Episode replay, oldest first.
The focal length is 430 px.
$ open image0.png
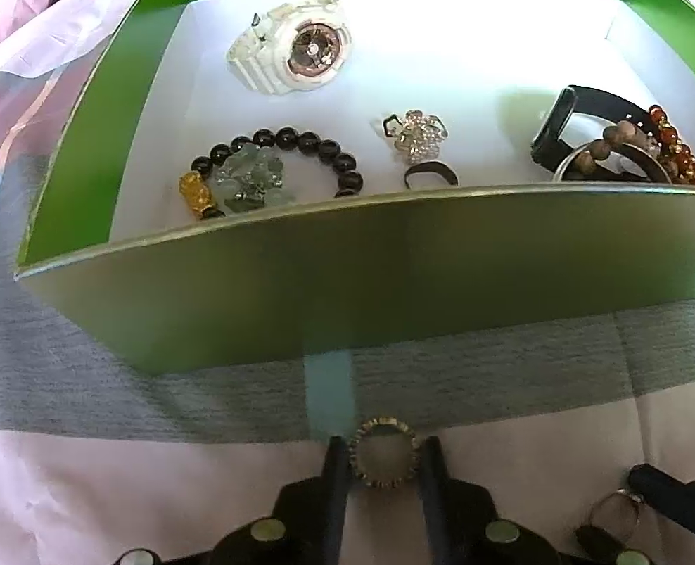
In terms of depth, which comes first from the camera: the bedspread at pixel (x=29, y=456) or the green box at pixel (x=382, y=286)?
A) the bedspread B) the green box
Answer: B
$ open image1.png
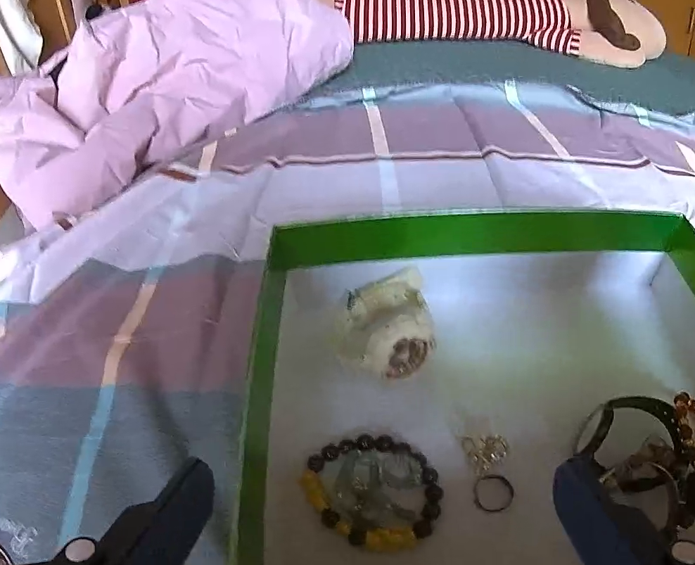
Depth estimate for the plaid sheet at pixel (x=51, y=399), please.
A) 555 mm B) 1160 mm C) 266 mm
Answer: C
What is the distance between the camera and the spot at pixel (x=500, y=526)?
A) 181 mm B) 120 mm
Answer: A
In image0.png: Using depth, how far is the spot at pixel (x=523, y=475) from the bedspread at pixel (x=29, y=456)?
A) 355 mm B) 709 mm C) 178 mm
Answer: C
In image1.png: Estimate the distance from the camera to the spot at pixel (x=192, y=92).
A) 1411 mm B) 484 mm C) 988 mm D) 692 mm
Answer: B
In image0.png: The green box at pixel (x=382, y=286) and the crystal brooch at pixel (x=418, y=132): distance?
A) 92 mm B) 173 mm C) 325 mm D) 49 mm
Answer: A
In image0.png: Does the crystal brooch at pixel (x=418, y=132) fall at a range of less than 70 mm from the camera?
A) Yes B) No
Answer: B
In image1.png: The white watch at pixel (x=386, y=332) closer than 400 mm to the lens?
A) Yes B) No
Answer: A
